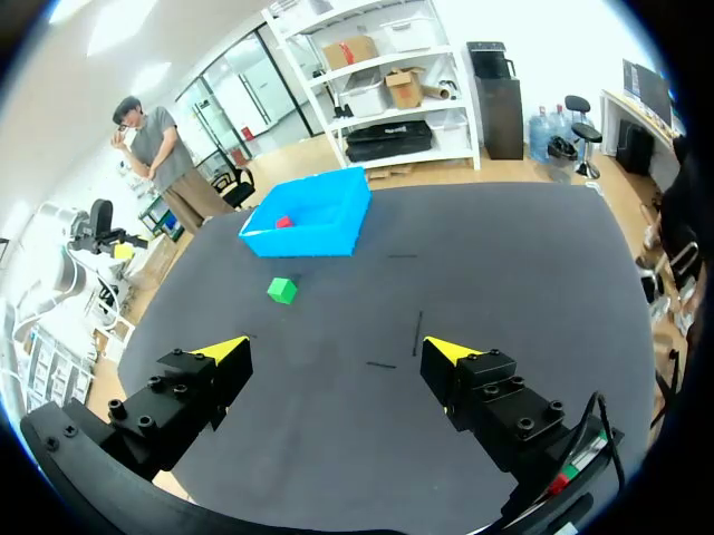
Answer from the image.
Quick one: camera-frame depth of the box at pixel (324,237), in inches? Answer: Roughly 14.3 in from the viewpoint.
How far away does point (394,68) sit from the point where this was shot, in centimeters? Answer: Depth: 116.2 cm.
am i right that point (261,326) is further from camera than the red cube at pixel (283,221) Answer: No
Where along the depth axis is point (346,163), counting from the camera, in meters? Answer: Estimated at 1.916 m.
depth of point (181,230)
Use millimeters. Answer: Estimated at 3248 mm.
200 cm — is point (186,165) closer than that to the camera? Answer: Yes
